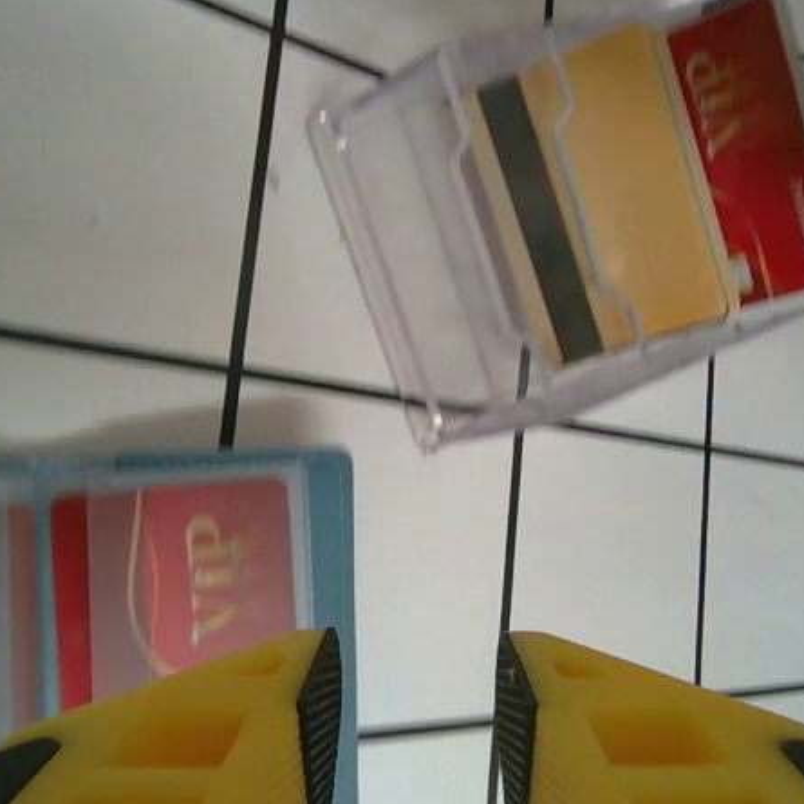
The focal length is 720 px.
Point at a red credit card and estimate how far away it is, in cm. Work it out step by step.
Pixel: (730, 56)
Edges: (718, 12), (795, 291)
Apparent size = sqrt((795 - 718)^2 + (291 - 12)^2) = 289 px
True size ≈ 8.4 cm
Distance from the camera = focal length * true size / apparent size = 720 * 8.4 / 289 = 20.9 cm
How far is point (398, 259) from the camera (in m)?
0.221
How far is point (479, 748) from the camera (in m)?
0.229
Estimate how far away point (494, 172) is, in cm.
21.5
